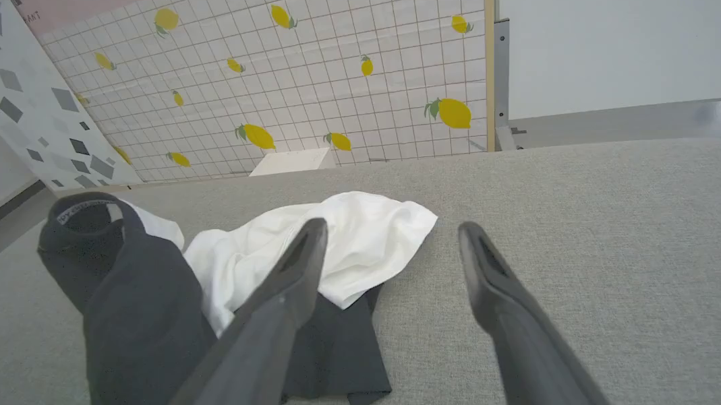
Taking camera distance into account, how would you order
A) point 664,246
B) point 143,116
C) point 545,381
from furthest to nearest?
point 143,116
point 664,246
point 545,381

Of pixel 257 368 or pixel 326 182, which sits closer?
pixel 257 368

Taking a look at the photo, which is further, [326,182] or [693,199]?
[326,182]

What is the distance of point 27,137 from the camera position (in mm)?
1286

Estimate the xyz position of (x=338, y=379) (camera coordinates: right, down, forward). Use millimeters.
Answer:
(-13, 111, 210)

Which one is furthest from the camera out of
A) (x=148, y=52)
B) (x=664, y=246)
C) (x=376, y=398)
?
(x=148, y=52)

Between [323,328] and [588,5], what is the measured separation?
1023 millimetres

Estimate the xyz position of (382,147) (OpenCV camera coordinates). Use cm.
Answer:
(6.8, -16.2, 98.6)

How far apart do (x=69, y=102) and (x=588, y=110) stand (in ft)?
5.488

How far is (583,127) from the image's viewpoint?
0.999m

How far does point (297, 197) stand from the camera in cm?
41.1

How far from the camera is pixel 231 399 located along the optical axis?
57 mm

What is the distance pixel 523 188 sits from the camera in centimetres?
33.1

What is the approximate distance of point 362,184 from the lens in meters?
0.405

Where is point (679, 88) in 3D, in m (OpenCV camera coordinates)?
(0.907, -0.325, 0.861)

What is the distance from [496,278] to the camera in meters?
0.084

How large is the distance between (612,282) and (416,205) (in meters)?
0.155

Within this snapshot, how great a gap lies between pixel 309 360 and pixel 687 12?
116.6 cm

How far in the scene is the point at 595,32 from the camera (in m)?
0.829

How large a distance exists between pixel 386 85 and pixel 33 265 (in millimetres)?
758

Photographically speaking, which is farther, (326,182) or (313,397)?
(326,182)

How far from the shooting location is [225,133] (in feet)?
3.556

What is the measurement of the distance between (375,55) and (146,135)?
853 millimetres
